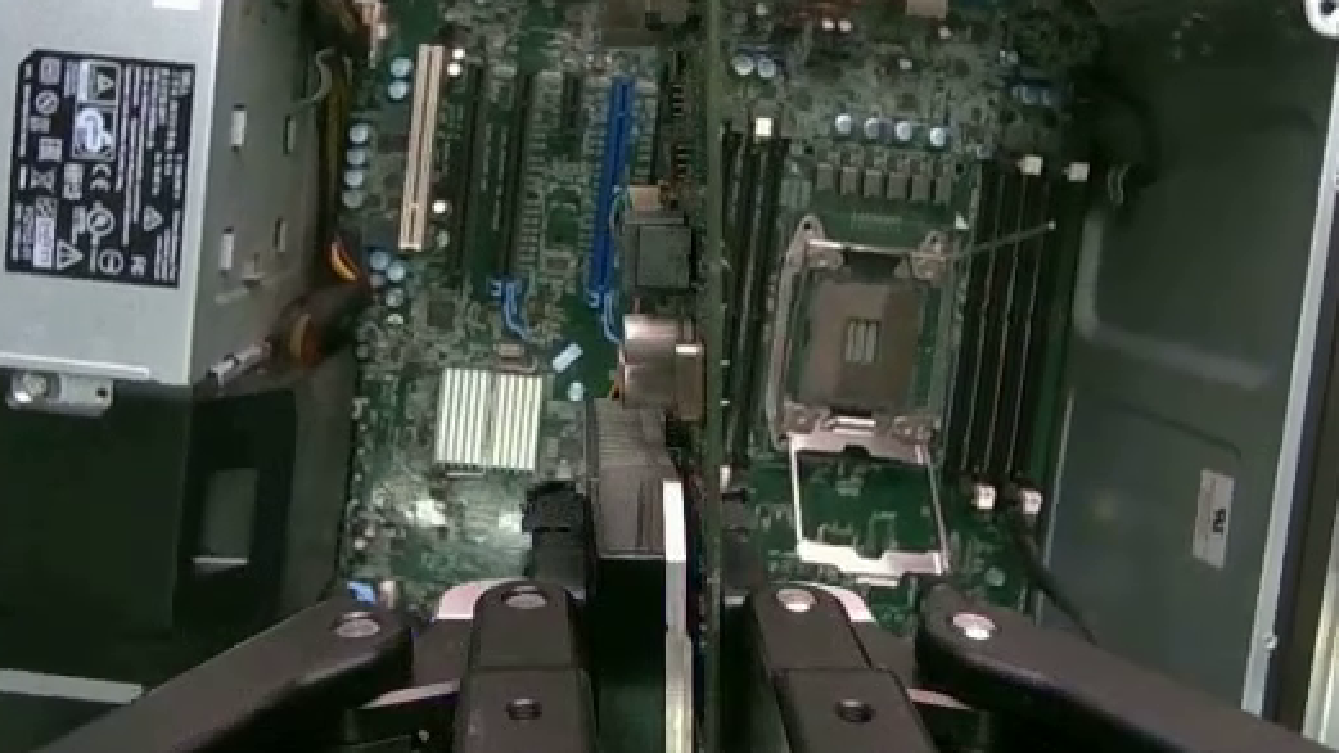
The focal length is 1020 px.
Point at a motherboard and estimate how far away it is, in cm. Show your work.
Location: (900, 152)
Opposite edges: (345, 260), (1061, 294)
Apparent size = sqrt((1061 - 345)^2 + (294 - 260)^2) = 717 px
Physical size ≈ 31.1 cm
Depth = focal length * physical size / apparent size = 1020 * 31.1 / 717 = 44.2 cm
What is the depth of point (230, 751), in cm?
8.5
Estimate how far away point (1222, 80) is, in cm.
35.4
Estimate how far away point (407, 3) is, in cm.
43.0
